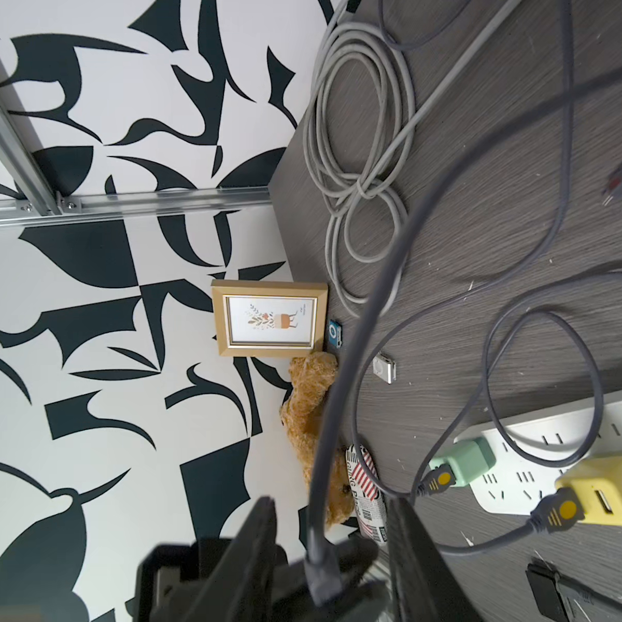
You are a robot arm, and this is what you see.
Measuring x from the photo's centre, increasing to the right, is the yellow charger's horizontal error negative or positive?
positive
To move the yellow charger away from the middle of the image, do I slide it left or right?
right
